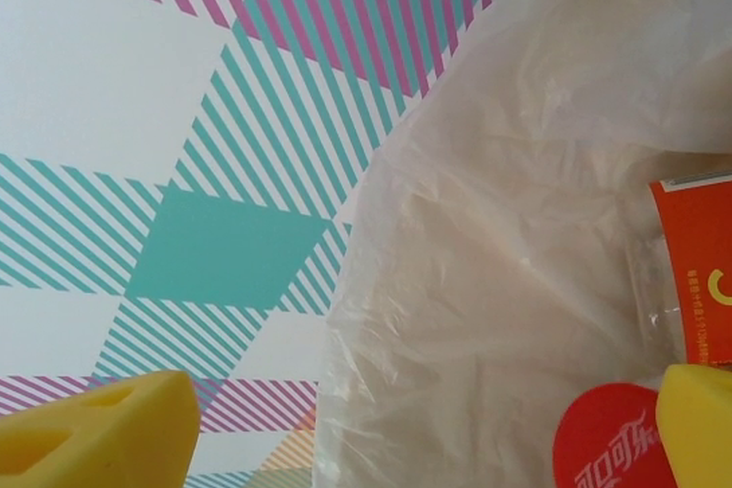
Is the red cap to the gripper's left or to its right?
right

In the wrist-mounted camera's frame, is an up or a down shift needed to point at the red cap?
down

